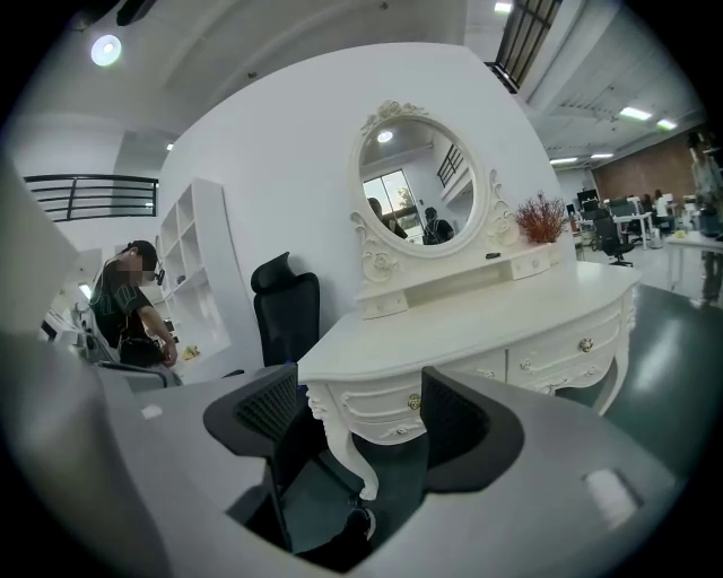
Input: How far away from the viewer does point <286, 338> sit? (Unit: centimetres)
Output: 78.7 cm
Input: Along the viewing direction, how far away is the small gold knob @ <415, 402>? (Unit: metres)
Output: 0.300 m
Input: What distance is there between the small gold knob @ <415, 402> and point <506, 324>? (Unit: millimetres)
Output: 248 mm
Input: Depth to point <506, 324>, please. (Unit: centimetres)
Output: 28.6 cm
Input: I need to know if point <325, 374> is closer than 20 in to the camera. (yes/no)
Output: yes
